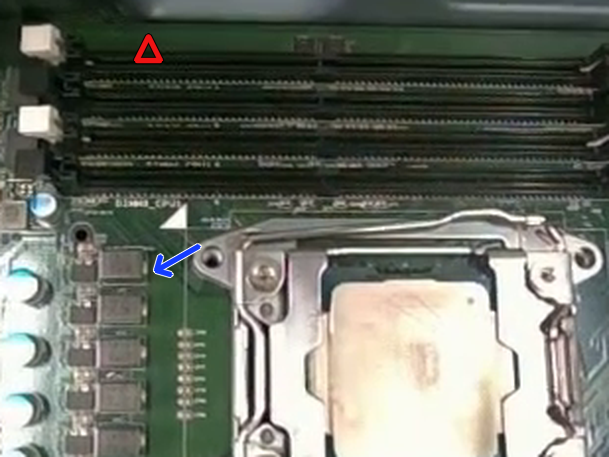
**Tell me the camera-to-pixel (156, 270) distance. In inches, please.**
roughly 7.5 inches

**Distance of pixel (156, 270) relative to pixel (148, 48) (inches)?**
roughly 2.3 inches

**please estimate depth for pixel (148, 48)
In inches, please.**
roughly 7.9 inches

